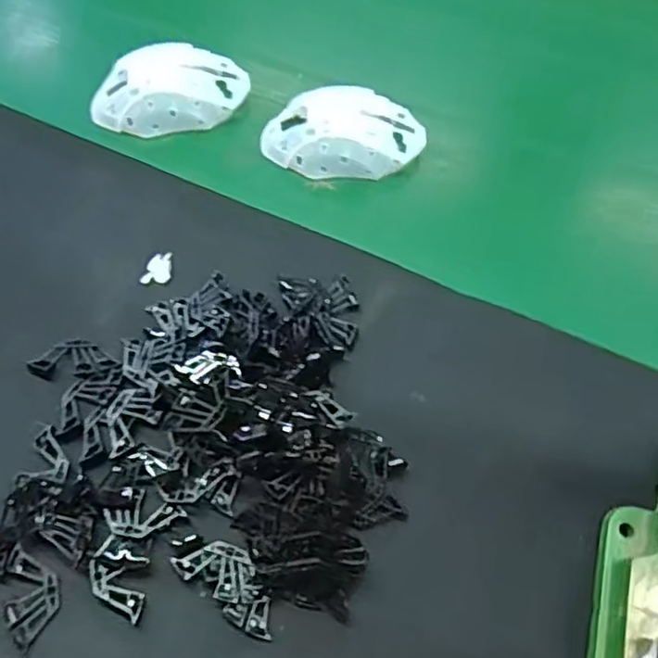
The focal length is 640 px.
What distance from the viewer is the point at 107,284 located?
407mm

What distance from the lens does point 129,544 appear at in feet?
1.095

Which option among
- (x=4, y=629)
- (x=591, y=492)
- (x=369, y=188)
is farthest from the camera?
(x=369, y=188)

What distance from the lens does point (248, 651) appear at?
1.045 feet

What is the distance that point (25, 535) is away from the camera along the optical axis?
0.332 metres

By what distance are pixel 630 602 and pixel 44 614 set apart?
0.289 metres

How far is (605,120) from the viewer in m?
0.808

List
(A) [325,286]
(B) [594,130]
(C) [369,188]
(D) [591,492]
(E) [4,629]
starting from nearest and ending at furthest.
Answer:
(E) [4,629] → (D) [591,492] → (A) [325,286] → (C) [369,188] → (B) [594,130]

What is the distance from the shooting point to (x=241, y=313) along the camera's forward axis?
388mm

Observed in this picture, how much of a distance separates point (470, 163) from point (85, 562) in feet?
2.631

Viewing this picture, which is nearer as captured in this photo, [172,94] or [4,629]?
[4,629]

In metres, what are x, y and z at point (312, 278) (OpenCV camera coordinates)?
(-0.010, -0.032, 0.404)

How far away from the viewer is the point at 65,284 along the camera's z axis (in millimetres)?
407

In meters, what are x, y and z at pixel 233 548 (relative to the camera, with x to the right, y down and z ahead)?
(-0.050, 0.114, 0.332)

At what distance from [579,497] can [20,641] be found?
0.986ft

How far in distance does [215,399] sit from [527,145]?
70.3 cm

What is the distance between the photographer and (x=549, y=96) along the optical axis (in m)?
0.846

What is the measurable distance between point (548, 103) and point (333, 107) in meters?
0.520

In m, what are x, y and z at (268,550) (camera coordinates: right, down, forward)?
(-0.032, 0.115, 0.330)

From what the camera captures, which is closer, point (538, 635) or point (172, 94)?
point (538, 635)

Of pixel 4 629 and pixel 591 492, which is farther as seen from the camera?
pixel 591 492

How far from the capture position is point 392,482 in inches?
13.89

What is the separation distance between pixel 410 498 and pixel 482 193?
28.01 inches
